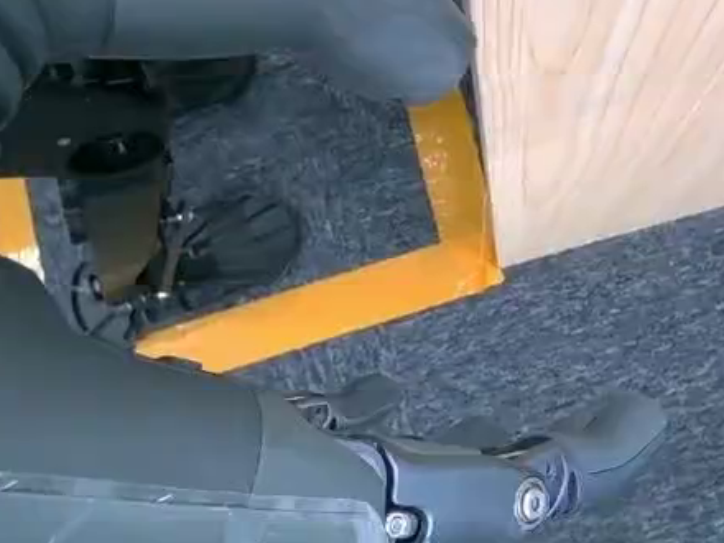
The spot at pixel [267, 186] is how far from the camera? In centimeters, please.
Measured from the camera, the spot at pixel [267, 186] is 80.6 cm away.
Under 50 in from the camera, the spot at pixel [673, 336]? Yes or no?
yes
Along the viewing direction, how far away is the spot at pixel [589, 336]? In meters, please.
The estimated depth of the spot at pixel [589, 336] from the camera is 0.726 m.
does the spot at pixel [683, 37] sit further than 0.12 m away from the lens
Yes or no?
yes
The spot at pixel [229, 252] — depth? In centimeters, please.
Seen from the camera, the spot at pixel [229, 252] lies at a depth of 78.4 cm.
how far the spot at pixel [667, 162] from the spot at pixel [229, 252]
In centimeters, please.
The distance separating the spot at pixel [667, 162] and the spot at pixel [229, 252] is roughly 48.0 cm.
